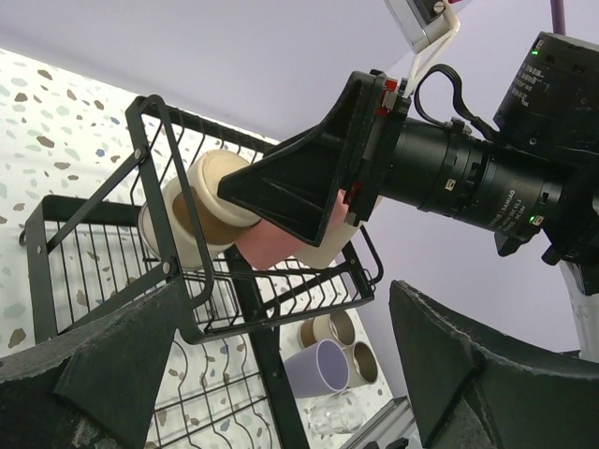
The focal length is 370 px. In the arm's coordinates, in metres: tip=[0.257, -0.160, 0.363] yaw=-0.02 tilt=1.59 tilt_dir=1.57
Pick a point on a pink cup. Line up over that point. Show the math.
Pink cup: at (265, 245)
Where the gripper would land: (11, 442)
Gap right in the image ≈ 0.079 m
Gap up in the image ≈ 0.141 m
Image right, in the arm's axes = (cos(yaw), sin(yaw)) = (cos(-0.02), sin(-0.02)) = (1.000, -0.020)
Image up, in the arm's axes = (-sin(yaw), cos(yaw)) = (0.020, 1.000)
Move = gap right * image right + gap up * image up = 0.079 * (1.000, -0.020) + 0.141 * (0.020, 1.000) = (0.082, 0.139) m
Goal = tip + move = (0.257, -0.160) + (0.082, 0.139) = (0.339, -0.021) m
Length of the move = sqrt(0.082^2 + 0.139^2) = 0.161 m
Already lined up (within 0.02 m)? 0.161 >= 0.02, so no
